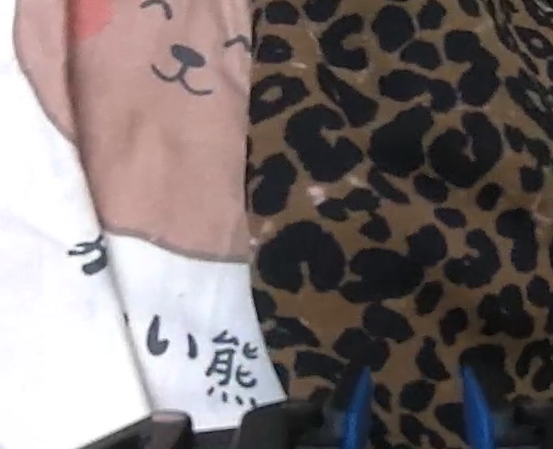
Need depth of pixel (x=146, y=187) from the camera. approximately 23.4 cm
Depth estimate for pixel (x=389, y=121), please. approximately 23.4 cm
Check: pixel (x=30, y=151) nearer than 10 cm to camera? no
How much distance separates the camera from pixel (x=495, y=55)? approximately 23.1 cm
